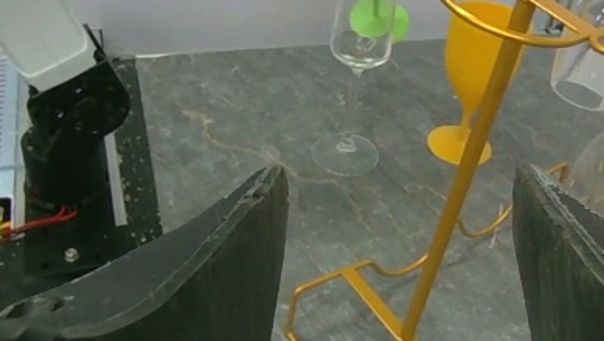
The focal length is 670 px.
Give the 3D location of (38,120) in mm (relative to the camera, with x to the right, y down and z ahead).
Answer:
(-202, -41, 556)

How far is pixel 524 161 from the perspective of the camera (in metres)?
0.743

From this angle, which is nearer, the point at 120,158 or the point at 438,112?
the point at 120,158

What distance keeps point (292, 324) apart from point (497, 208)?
256 millimetres

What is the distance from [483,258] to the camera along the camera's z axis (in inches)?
24.67

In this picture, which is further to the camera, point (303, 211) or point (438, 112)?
point (438, 112)

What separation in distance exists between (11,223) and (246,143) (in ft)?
0.755

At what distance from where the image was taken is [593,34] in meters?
0.278

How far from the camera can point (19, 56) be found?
0.513 metres

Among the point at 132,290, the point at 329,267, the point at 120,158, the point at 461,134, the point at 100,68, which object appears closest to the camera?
the point at 132,290

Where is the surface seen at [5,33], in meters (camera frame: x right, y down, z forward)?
(-0.205, -0.098, 0.498)

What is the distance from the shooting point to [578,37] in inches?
10.77

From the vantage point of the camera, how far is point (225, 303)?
0.336ft

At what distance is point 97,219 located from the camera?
0.621m

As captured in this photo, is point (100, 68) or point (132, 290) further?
point (100, 68)

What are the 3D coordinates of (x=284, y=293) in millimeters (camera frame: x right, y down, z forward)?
(-11, 102, 583)

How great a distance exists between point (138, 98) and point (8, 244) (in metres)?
0.242

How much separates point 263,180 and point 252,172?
1.861 feet

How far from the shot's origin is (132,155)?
710 millimetres

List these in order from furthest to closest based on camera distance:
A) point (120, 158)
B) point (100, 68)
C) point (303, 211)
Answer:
point (120, 158), point (303, 211), point (100, 68)

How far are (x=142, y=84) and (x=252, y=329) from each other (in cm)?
72.2

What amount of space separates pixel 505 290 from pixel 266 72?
16.20 inches

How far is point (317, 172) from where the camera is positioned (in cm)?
70.7
